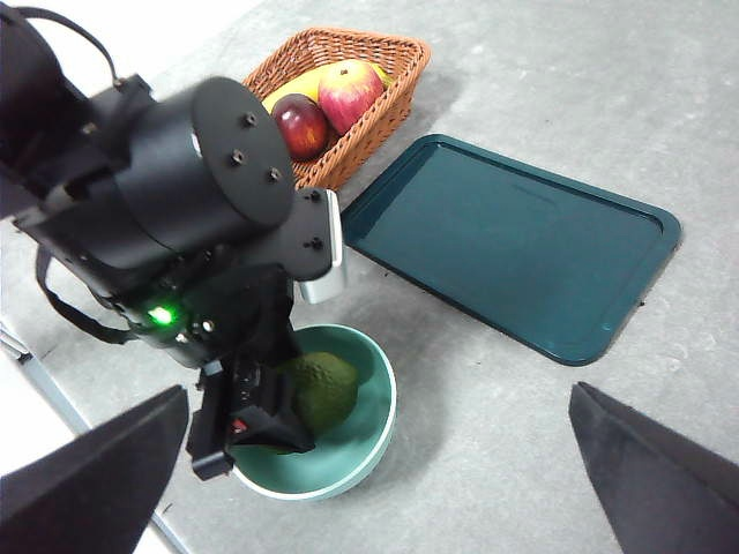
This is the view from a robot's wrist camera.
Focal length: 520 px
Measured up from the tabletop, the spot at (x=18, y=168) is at 261 millimetres.
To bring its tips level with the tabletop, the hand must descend 246 millimetres.
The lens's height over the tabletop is 359 millimetres.
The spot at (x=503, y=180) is 0 millimetres above the tabletop.
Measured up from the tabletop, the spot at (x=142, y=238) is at 225 millimetres.
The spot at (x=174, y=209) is 235 millimetres above the tabletop.
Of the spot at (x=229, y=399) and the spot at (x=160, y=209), the spot at (x=160, y=209) is higher.
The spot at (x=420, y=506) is 0 millimetres above the tabletop.
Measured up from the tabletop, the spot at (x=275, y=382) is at 113 millimetres.
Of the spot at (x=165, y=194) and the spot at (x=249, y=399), the spot at (x=165, y=194) is higher.
